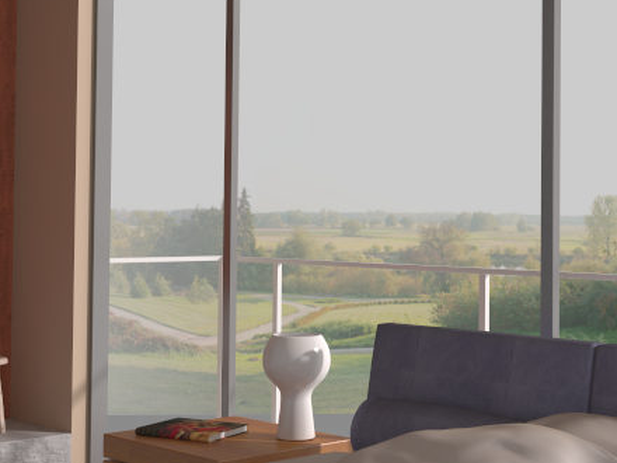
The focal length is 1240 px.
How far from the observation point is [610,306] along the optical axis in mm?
23132

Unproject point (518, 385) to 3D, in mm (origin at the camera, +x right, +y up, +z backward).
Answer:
(595, -435, -3516)

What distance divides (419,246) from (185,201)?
4376 mm

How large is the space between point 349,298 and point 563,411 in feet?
64.2

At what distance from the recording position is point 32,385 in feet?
20.3

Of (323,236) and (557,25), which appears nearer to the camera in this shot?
(557,25)

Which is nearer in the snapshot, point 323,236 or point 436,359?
point 436,359

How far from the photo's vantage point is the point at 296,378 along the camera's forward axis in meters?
4.03

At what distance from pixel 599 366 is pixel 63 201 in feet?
10.9

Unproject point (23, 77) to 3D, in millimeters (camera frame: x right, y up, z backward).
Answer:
(-1422, 769, -6283)

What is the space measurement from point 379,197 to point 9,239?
16.9m

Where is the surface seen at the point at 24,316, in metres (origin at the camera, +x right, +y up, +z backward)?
(-1.40, -0.42, -6.26)

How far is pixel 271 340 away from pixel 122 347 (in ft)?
62.6

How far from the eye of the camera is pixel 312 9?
2285 cm

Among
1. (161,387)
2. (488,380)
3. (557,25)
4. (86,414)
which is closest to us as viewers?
(488,380)

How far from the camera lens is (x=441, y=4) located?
2294 centimetres

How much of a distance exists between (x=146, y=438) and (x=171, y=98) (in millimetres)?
19005

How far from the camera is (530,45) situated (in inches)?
906

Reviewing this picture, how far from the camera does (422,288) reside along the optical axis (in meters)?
23.0

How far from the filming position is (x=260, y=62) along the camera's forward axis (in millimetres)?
22835

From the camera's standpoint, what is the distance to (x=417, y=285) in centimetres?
2300

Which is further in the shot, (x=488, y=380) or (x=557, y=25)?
(x=557, y=25)

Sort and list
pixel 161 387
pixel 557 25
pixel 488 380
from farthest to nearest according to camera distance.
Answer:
1. pixel 161 387
2. pixel 557 25
3. pixel 488 380
